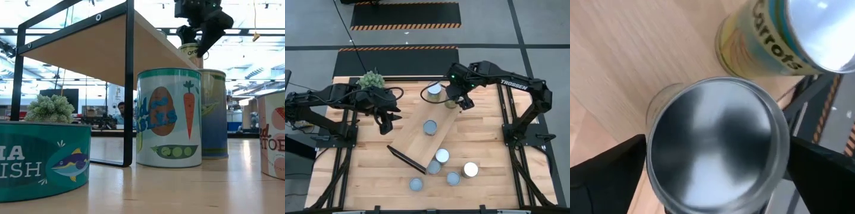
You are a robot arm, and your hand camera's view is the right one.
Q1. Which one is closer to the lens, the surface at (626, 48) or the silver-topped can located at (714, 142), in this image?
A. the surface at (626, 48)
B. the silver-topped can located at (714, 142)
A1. B

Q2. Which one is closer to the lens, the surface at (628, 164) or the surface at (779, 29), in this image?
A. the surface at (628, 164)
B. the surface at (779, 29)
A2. A

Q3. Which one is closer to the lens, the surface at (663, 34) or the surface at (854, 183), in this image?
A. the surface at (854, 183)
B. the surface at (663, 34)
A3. A

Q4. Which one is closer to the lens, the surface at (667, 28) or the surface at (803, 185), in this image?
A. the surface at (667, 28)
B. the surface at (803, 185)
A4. B

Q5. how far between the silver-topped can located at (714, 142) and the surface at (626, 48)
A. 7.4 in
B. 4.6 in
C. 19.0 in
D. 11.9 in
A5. B

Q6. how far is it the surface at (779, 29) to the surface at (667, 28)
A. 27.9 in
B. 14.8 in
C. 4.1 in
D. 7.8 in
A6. C

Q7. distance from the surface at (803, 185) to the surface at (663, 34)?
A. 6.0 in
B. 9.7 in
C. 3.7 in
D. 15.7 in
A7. A

